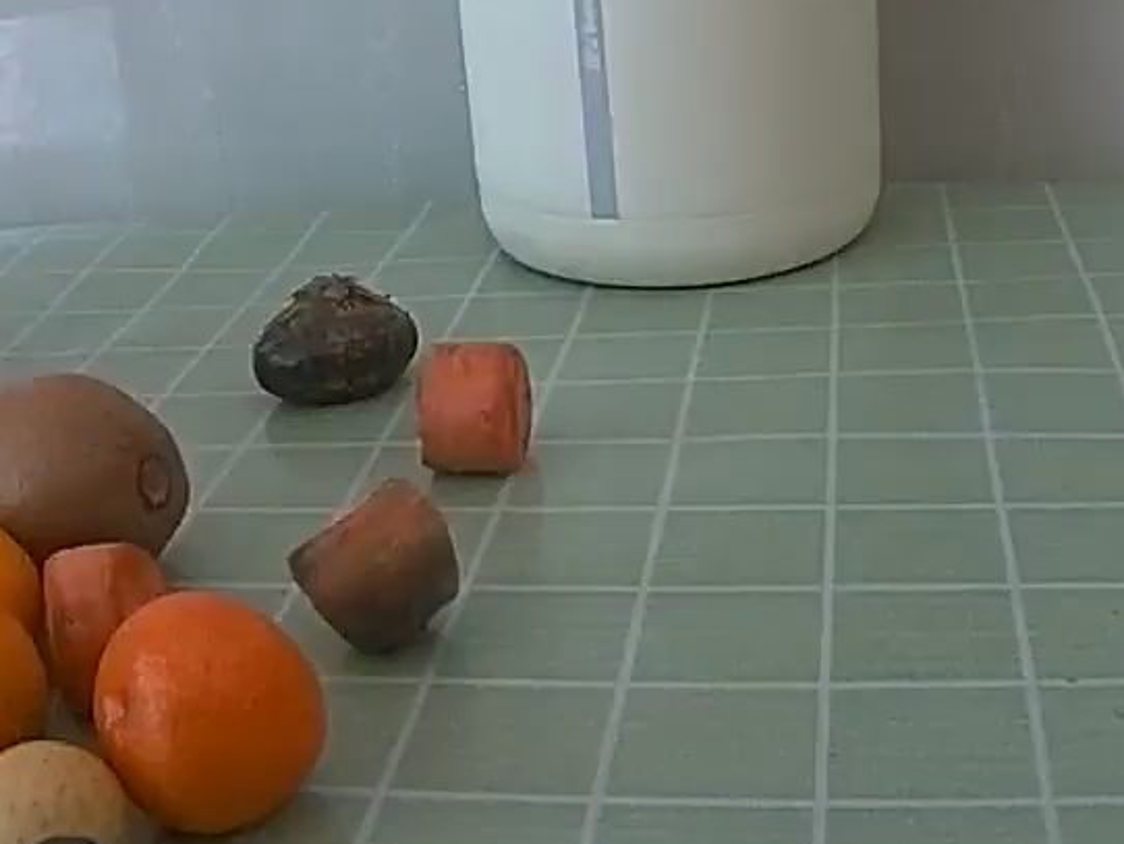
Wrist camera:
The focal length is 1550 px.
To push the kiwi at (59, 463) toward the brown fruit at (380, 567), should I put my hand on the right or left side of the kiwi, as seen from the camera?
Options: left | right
left
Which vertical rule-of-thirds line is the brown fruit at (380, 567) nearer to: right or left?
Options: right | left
left
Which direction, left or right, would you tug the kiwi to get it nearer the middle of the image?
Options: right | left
right
